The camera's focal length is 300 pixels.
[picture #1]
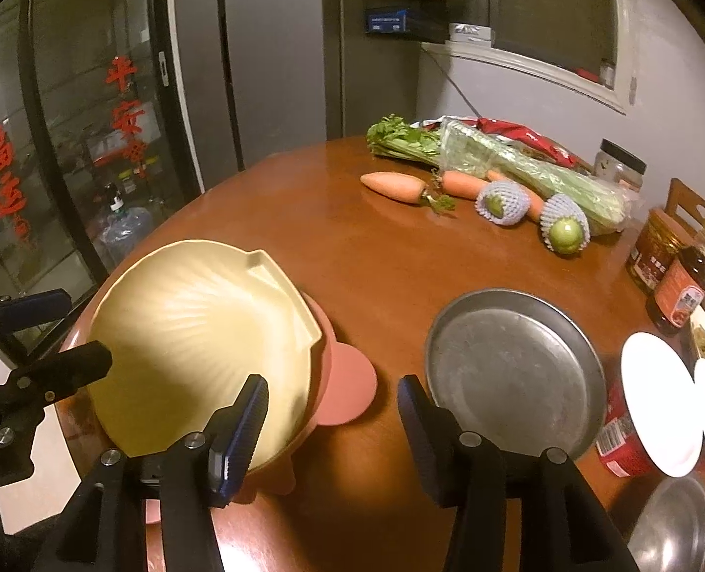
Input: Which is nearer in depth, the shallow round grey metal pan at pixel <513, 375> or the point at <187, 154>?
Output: Looks like the shallow round grey metal pan at pixel <513, 375>.
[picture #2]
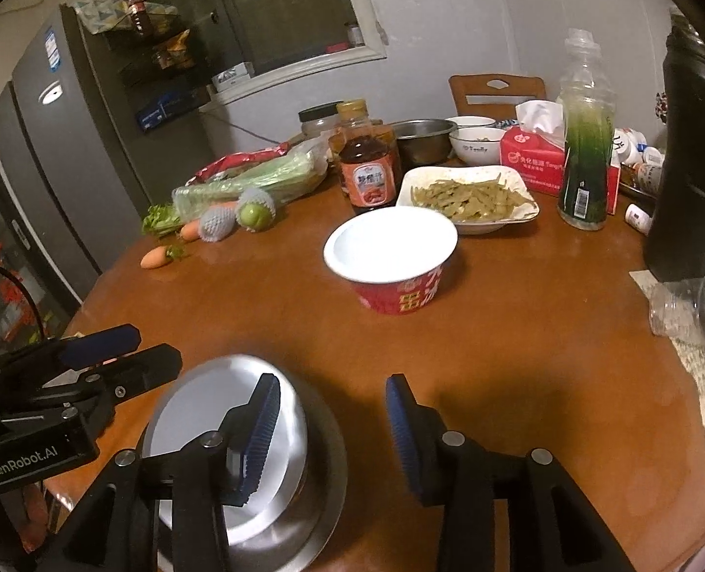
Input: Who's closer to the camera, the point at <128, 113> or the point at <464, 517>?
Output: the point at <464, 517>
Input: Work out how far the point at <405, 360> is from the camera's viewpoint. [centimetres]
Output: About 21 cm from the camera.
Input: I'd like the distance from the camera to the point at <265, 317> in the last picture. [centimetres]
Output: 29 cm from the camera.
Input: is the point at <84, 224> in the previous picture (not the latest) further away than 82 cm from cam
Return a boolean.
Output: true
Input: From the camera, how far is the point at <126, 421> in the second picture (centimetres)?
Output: That's 21 cm.
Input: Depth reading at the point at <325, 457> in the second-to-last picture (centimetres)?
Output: Roughly 14 cm from the viewpoint.
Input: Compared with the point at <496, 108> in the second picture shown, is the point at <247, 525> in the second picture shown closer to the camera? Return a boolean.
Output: true
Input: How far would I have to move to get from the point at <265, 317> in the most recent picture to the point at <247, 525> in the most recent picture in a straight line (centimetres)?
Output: Estimated: 21 cm.
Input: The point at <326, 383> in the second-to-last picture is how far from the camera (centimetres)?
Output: Around 15 cm.
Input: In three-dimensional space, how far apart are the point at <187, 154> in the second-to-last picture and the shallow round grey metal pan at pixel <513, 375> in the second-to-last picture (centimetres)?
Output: About 173 cm, straight-line.
